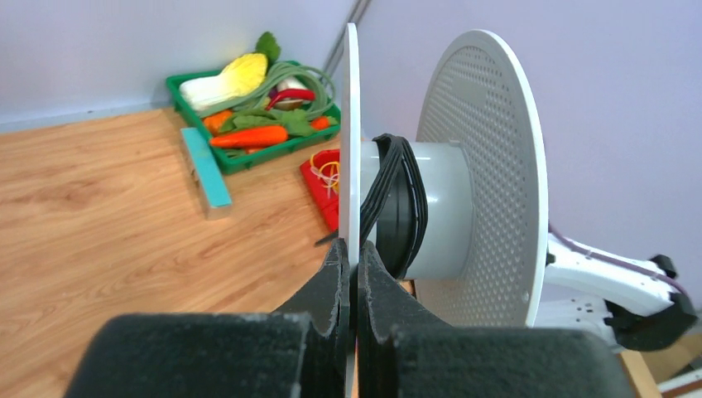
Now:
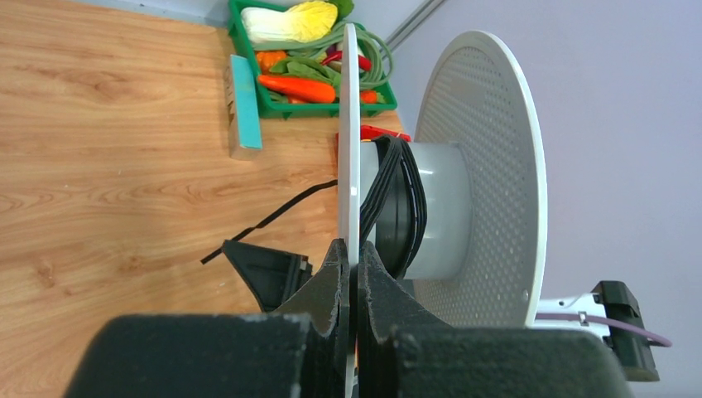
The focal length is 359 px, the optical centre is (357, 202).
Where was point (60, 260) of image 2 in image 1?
[76, 361]
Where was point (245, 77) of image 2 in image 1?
[199, 144]
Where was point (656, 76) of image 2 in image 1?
[563, 24]
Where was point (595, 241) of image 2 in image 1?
[567, 187]
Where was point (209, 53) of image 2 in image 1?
[161, 133]
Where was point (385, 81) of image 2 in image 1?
[332, 104]
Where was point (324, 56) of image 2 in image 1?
[267, 101]
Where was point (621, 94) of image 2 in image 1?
[540, 49]
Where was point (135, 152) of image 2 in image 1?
[118, 243]
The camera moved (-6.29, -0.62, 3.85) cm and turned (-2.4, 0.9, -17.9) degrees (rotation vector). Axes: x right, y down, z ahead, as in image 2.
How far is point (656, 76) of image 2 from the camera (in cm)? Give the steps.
Match in image 1: (563, 24)
Lens distortion: small
With the camera's turn undone = (563, 24) rotated by (2.4, -0.9, 17.9) degrees = (606, 79)
Disparity in x = 606 - 656 = -50 px
Pixels from centre = 606 - 357 = 249 px
Depth = (focal length × move right - pixels from centre × move ahead) / disparity = (359 × (-6.29) - 249 × 3.85) / (-50) = (-2258.11 - 958.65) / (-50) = -3216.76 / (-50) = 64.3 cm
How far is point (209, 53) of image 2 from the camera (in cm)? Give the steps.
Match in image 1: (161, 133)
Lens distortion: small
With the camera's turn undone = (161, 133) rotated by (2.4, -0.9, 17.9) degrees = (185, 58)
Disparity in x = 185 - 209 = -24 px
Pixels from centre = 185 - 357 = -172 px
Depth = (focal length × move right - pixels from centre × move ahead) / disparity = (359 × (-6.29) - (-172) × 3.85) / (-24) = (-2258.11 - (-662.2)) / (-24) = -1595.91 / (-24) = 66.5 cm
